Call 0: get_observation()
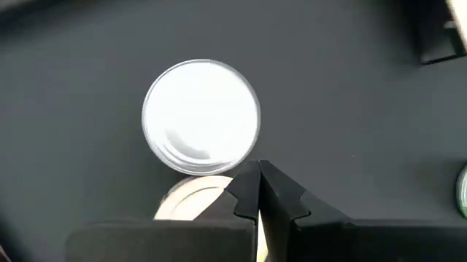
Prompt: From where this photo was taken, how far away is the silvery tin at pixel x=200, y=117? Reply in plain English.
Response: The estimated depth of the silvery tin at pixel x=200, y=117 from the camera is 17.3 centimeters.

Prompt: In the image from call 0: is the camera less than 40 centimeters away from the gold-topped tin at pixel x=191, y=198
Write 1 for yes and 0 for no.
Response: 1

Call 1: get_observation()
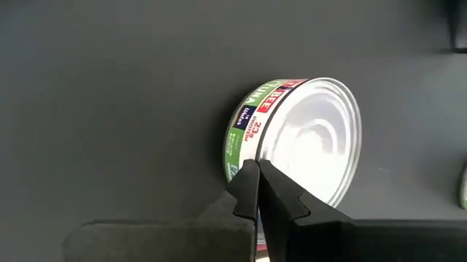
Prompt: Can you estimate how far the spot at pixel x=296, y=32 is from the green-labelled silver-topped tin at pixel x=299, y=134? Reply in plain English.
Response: The actual distance between the green-labelled silver-topped tin at pixel x=299, y=134 and the spot at pixel x=296, y=32 is close to 7.5 centimeters.

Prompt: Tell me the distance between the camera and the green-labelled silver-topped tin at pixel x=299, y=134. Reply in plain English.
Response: The distance from the camera to the green-labelled silver-topped tin at pixel x=299, y=134 is 13.1 centimeters.

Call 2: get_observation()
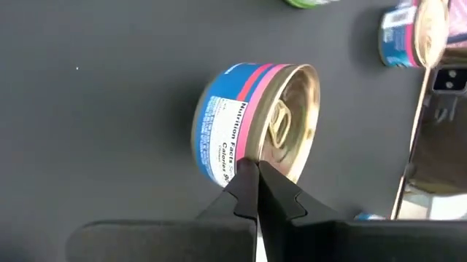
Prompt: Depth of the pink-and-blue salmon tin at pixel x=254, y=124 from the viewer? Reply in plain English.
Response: The pink-and-blue salmon tin at pixel x=254, y=124 has a depth from the camera of 11.2 centimeters.

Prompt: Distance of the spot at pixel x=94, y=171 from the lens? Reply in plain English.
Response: From where the picture was taken, the spot at pixel x=94, y=171 is about 15.0 centimeters away.

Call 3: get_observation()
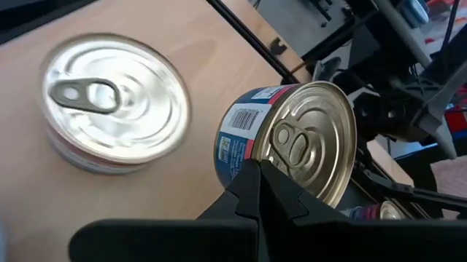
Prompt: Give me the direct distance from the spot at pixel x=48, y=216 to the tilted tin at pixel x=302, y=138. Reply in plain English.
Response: Straight-line distance, the spot at pixel x=48, y=216 to the tilted tin at pixel x=302, y=138: 15.1 centimeters.

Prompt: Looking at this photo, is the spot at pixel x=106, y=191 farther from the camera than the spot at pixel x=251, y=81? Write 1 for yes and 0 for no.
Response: 0

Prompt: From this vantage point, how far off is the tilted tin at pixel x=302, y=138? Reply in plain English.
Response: From the look of it, the tilted tin at pixel x=302, y=138 is 13.7 centimeters from the camera.

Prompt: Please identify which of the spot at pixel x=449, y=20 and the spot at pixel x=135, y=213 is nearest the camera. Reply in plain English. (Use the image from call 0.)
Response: Weighing the spot at pixel x=449, y=20 against the spot at pixel x=135, y=213 for camera distance, the nearer is the spot at pixel x=135, y=213.

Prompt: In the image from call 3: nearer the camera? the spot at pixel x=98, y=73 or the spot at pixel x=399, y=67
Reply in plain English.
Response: The nearer to the camera, of the spot at pixel x=98, y=73 and the spot at pixel x=399, y=67, is the spot at pixel x=98, y=73.

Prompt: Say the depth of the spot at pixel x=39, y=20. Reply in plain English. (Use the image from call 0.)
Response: The camera sees the spot at pixel x=39, y=20 at a depth of 17.2 centimeters.

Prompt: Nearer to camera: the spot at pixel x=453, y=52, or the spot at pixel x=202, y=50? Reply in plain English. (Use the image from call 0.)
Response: Of the two, the spot at pixel x=453, y=52 and the spot at pixel x=202, y=50, the one nearest the camera is the spot at pixel x=202, y=50.

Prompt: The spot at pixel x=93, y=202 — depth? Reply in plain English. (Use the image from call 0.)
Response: From the lens, the spot at pixel x=93, y=202 is about 18.2 centimeters away.

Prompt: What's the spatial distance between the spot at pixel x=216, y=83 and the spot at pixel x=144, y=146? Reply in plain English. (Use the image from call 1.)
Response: Going straight from the spot at pixel x=216, y=83 to the spot at pixel x=144, y=146 covers 5.4 centimeters.

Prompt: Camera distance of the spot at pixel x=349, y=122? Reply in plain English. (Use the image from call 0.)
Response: Along the camera's viewing axis, the spot at pixel x=349, y=122 is 25.0 centimeters out.

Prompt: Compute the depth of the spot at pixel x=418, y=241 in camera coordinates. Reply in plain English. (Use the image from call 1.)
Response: The spot at pixel x=418, y=241 is at a depth of 3.4 centimeters.

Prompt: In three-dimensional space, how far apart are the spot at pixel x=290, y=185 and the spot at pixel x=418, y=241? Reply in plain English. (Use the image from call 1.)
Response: Measured point to point, the spot at pixel x=290, y=185 and the spot at pixel x=418, y=241 are 4.5 centimeters apart.

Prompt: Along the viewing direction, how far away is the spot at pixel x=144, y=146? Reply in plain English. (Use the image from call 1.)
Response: Measured from the camera, the spot at pixel x=144, y=146 is 12.9 centimeters away.

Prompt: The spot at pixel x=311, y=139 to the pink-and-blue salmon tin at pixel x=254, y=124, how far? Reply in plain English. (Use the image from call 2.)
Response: A straight line from the spot at pixel x=311, y=139 to the pink-and-blue salmon tin at pixel x=254, y=124 would be 6.9 centimeters long.

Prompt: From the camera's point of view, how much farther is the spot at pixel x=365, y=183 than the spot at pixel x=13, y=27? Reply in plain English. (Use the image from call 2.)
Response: The spot at pixel x=365, y=183 is more remote from the camera than the spot at pixel x=13, y=27 by 20.8 centimeters.

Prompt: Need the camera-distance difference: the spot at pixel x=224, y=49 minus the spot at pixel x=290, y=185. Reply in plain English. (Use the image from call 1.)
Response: The additional distance from the camera to the spot at pixel x=224, y=49, beyond the spot at pixel x=290, y=185, is 6.2 centimeters.

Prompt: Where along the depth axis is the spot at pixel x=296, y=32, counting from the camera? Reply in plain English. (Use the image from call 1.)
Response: The distance between the lens and the spot at pixel x=296, y=32 is 15.9 centimeters.

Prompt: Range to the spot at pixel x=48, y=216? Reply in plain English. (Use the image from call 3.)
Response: The scene depth at the spot at pixel x=48, y=216 is 13.1 centimeters.

